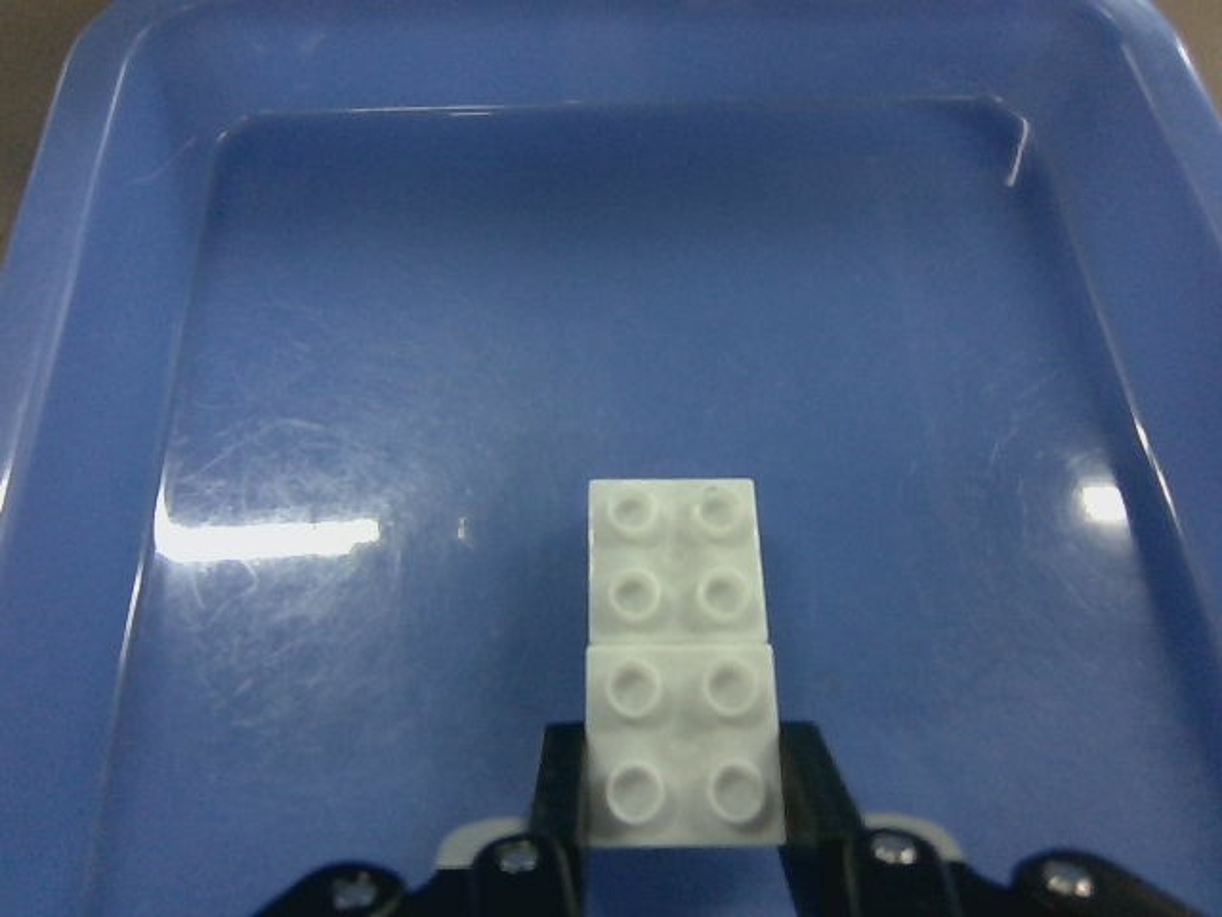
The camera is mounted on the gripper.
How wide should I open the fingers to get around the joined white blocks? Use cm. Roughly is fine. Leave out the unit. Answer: 3
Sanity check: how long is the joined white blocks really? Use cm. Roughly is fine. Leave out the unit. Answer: 6
